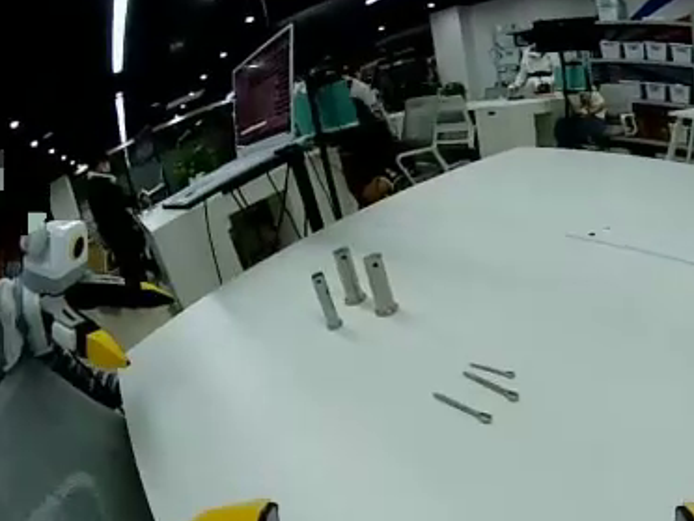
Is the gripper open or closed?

The gripper is open, with its yellow-tipped fingers far apart.

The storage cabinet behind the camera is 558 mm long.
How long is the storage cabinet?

The storage cabinet is 558 mm long.

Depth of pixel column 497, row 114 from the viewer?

322.4 cm

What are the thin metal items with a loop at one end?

They are cotter pins.

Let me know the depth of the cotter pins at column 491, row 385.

27.6 cm

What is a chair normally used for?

A chair is normally used for sitting on.

